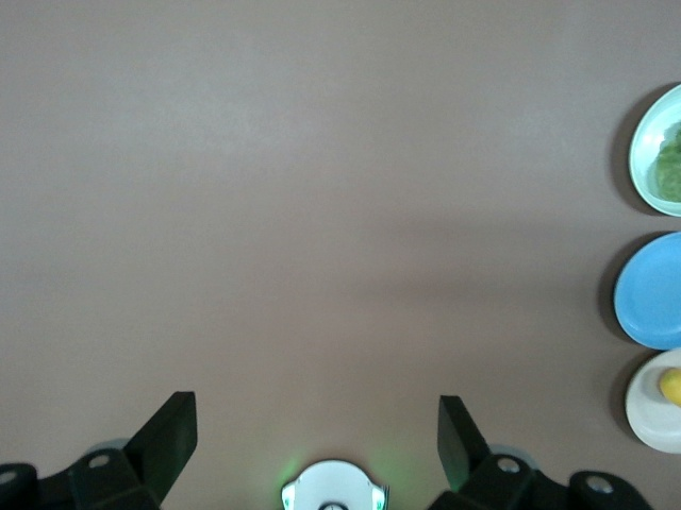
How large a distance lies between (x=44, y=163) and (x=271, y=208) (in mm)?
348

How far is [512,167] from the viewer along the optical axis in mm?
621

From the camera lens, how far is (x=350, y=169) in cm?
62.0

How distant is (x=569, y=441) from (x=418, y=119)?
62.1cm

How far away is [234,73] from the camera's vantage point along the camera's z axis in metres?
0.59

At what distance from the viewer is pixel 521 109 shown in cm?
60.2

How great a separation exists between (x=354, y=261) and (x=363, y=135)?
19.3cm

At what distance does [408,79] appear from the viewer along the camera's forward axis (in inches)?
23.26

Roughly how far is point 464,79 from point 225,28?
0.35 m

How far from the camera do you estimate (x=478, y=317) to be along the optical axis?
2.218ft

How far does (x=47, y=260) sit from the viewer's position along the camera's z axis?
65.0 cm

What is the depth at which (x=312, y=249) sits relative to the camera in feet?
2.12

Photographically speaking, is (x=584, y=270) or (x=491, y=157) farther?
(x=584, y=270)

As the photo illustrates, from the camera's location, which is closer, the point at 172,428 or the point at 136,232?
the point at 172,428

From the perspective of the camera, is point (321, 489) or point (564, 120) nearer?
point (564, 120)

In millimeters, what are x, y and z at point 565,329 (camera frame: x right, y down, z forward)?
(369, 117, 682)

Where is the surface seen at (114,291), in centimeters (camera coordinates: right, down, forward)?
(-37.1, 5.2, 66.3)
